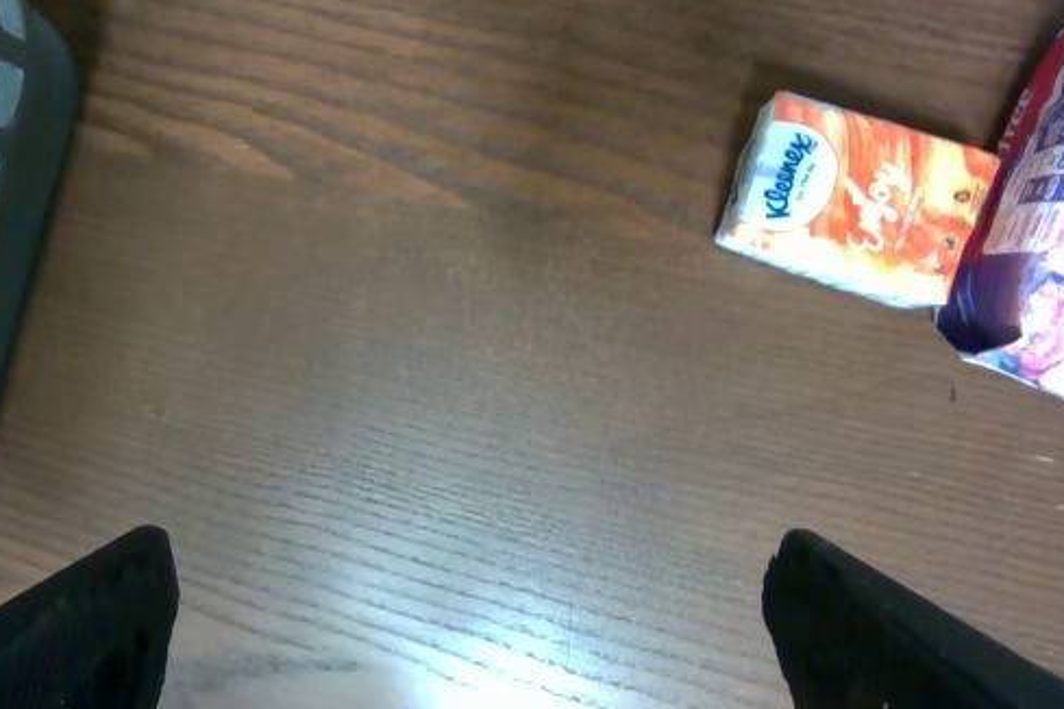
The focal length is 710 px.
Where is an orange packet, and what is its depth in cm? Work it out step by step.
Position in the image: (856, 201)
Endpoints: (741, 165), (967, 237)
Apparent size = √((967 − 741)² + (237 − 165)²) = 237 px
True size ≈ 7.5 cm
Depth = focal length × true size / apparent size = 710 × 7.5 / 237 = 22.5 cm
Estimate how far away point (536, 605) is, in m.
0.270
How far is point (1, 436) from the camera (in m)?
0.294
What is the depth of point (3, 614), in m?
0.069
